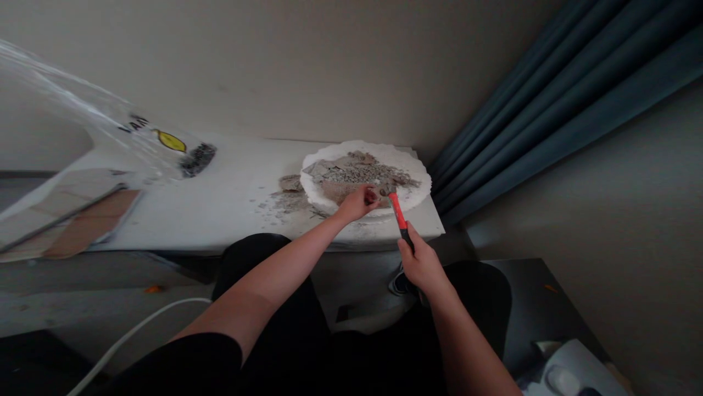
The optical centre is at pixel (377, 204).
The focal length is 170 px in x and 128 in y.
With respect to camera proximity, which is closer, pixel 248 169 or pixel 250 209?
pixel 250 209

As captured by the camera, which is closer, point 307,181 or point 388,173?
point 307,181

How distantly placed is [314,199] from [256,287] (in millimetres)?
287

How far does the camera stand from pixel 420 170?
0.636 meters

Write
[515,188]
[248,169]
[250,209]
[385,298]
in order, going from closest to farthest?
1. [250,209]
2. [248,169]
3. [515,188]
4. [385,298]

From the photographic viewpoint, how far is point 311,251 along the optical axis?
0.335 metres

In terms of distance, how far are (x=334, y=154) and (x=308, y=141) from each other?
0.796 feet

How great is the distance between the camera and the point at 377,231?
0.560m

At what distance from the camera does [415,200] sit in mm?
539

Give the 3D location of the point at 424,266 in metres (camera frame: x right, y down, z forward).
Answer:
(0.076, 0.133, 0.277)

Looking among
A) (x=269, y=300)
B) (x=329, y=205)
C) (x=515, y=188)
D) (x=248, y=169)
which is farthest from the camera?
(x=515, y=188)

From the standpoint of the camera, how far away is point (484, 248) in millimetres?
932

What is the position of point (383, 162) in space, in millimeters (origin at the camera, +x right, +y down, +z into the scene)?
(22, -197, 626)

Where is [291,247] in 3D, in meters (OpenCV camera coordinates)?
(-0.161, 0.111, 0.324)

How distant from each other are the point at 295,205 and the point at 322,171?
17.7 centimetres

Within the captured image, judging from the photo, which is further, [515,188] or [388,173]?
[515,188]

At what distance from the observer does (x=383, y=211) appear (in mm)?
497

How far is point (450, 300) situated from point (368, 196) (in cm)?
33.3

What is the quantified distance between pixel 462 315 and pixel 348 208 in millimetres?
317

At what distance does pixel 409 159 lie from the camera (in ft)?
2.186

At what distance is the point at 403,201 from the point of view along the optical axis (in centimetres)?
53.1

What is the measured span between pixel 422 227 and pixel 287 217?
0.442 meters

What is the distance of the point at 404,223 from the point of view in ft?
1.171
